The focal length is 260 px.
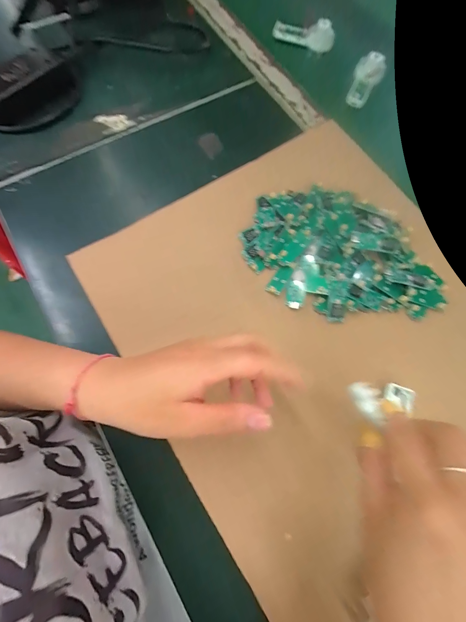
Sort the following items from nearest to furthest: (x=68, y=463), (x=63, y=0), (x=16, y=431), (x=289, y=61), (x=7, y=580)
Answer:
1. (x=7, y=580)
2. (x=16, y=431)
3. (x=68, y=463)
4. (x=63, y=0)
5. (x=289, y=61)

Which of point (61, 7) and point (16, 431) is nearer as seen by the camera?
point (16, 431)

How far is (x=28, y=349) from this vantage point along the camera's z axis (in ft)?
0.745

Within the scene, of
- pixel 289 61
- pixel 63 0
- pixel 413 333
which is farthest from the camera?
pixel 289 61

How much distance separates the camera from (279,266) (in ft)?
0.982

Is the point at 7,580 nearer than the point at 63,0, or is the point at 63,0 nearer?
the point at 7,580

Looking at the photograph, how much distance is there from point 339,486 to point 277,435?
0.064 m

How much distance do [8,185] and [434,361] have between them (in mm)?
529

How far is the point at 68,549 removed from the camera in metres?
0.170

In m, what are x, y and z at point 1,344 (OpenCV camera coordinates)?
(-0.204, 0.030, 0.229)

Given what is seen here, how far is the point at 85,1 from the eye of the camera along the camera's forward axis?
1.223 feet

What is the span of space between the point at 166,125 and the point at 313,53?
0.288 m

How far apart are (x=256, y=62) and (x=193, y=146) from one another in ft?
0.500

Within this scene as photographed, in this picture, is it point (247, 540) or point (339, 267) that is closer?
point (247, 540)

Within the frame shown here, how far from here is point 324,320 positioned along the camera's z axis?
28.5cm

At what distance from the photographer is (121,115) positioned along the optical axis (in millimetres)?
344

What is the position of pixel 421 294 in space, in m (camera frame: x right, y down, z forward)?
(0.210, -0.019, 0.291)

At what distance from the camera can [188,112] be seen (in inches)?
14.30

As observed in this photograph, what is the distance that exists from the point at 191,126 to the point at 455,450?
0.460 meters

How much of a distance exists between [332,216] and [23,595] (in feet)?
1.249

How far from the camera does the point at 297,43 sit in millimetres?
423

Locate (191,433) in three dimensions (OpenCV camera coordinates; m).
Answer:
(-0.027, 0.078, 0.165)

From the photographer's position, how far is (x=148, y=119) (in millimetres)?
347
